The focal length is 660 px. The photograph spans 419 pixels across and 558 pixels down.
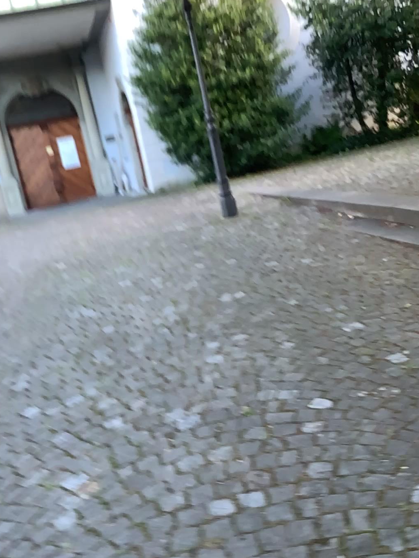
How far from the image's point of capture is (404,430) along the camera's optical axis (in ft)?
7.98

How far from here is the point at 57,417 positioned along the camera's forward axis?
311 cm

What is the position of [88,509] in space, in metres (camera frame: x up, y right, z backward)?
(-0.81, -0.42, -2.33)

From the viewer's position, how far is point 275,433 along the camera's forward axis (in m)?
2.59

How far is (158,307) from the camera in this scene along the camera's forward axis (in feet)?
14.8

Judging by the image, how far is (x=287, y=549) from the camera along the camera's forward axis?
1.93 m

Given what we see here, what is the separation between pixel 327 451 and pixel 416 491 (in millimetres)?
391

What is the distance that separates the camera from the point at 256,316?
13.0ft

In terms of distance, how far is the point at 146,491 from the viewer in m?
2.37

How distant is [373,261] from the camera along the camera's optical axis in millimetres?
4671

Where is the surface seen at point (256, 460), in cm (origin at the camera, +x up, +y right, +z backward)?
(-66, 17, -243)

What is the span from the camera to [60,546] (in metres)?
2.17

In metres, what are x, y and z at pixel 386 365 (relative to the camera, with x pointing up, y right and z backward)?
(-0.39, 0.80, -3.01)

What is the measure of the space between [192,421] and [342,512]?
93 cm
